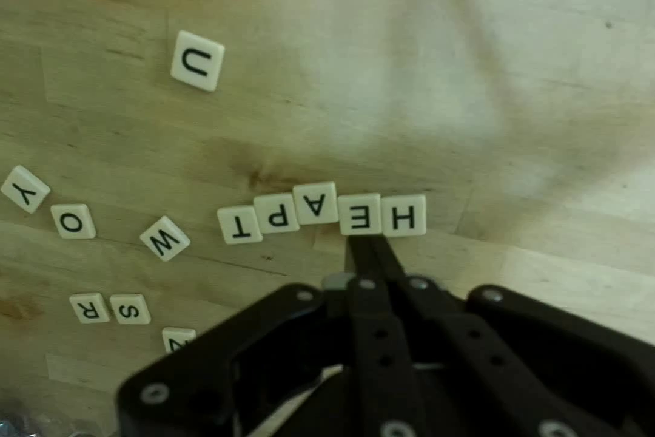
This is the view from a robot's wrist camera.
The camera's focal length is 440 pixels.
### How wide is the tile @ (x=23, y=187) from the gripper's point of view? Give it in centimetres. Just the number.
1.9

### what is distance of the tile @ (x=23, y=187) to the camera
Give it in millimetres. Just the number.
218

